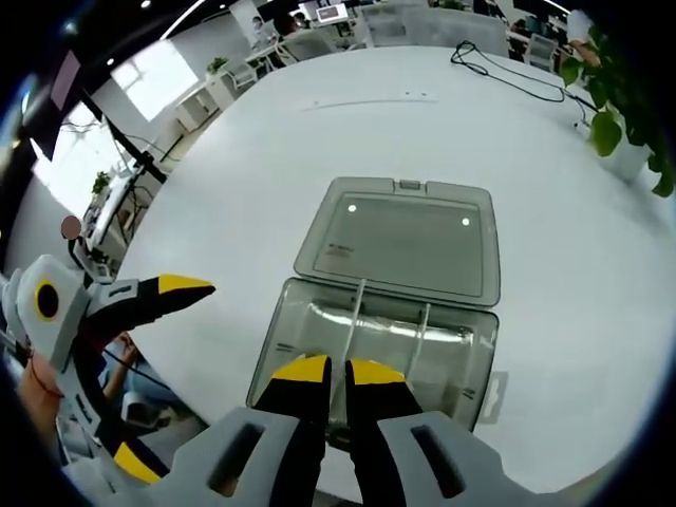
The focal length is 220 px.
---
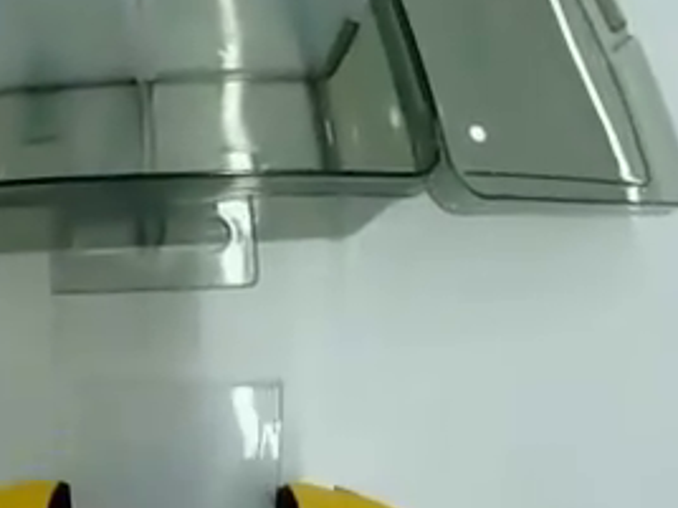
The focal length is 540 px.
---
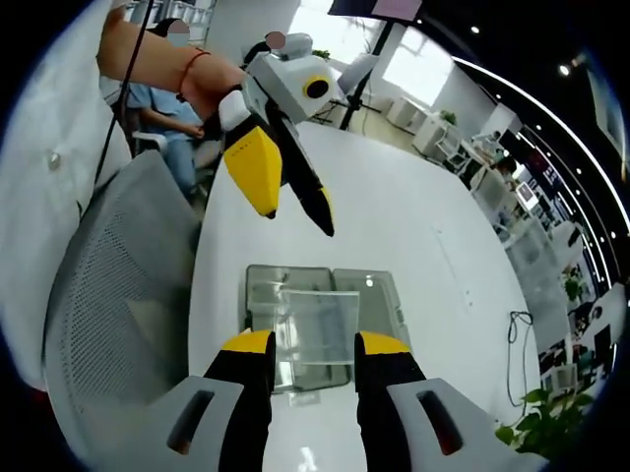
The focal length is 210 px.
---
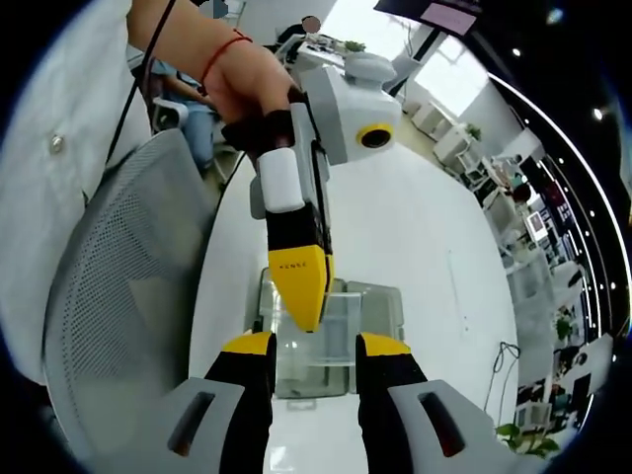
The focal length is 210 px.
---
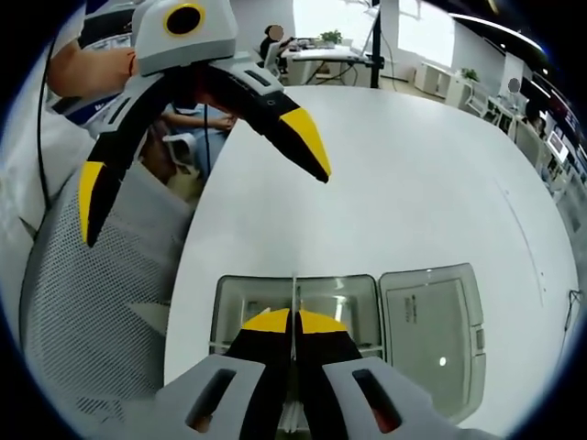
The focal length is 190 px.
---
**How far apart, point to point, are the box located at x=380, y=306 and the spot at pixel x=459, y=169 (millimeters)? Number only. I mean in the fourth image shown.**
3865

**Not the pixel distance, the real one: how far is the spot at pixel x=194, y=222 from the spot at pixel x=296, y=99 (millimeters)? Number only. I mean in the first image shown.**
387

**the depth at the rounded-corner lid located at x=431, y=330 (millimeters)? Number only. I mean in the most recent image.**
112

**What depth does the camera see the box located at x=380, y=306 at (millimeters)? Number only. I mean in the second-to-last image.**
312

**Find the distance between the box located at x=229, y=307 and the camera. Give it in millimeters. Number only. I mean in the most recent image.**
135

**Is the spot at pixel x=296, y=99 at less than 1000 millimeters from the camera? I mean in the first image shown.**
Yes.

